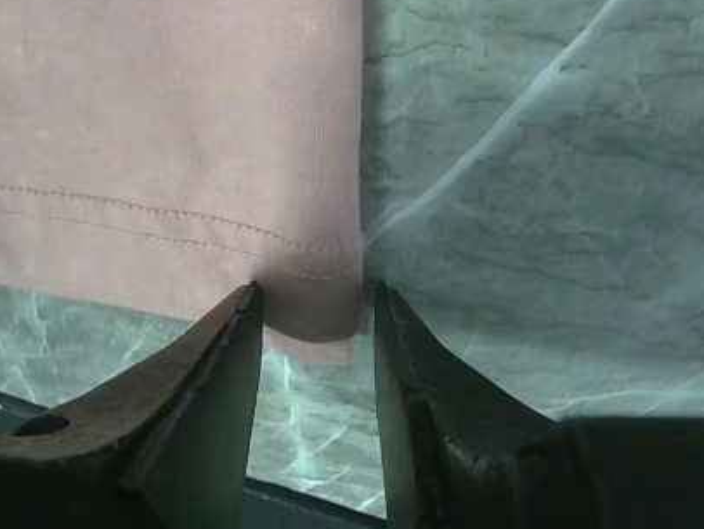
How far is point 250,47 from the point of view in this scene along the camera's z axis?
4.60 inches

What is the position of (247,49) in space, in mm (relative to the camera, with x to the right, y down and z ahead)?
(-18, -38, 117)

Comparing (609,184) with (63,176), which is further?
(63,176)

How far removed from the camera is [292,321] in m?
0.15

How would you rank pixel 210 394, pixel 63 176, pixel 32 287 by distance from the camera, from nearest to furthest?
pixel 210 394 → pixel 63 176 → pixel 32 287

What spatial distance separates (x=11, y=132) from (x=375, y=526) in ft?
0.52

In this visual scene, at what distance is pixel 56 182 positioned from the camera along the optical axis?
0.15 metres

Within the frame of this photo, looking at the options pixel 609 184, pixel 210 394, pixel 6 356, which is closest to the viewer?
pixel 210 394

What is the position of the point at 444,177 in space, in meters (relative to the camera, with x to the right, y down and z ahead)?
(0.018, -0.017, 0.129)

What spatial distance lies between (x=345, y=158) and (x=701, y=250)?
6.8 cm

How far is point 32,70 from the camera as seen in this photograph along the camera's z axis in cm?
13.1

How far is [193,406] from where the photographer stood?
0.09m

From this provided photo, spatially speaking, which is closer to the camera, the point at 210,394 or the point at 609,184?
the point at 210,394

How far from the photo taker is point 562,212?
129 millimetres

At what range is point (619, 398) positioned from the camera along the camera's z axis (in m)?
0.16

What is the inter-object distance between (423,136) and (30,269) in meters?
0.10

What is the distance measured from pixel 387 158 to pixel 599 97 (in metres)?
0.04

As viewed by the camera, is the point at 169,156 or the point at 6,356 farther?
the point at 6,356

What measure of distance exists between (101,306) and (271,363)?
47 millimetres

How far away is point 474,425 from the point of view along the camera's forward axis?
3.06 inches

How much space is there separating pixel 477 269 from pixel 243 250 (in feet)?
0.16

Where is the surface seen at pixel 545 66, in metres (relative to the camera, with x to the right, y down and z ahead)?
(0.032, -0.033, 0.111)

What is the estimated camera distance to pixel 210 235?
148 mm
